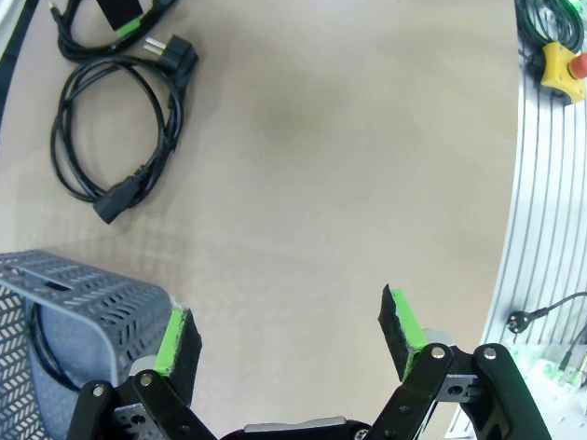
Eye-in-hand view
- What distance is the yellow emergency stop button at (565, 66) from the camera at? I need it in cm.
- Approximately 35.6cm
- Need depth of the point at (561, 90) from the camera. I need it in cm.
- Approximately 38.2cm
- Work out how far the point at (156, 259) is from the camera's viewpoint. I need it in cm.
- Approximately 30.3cm
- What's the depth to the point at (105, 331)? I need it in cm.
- Approximately 18.0cm
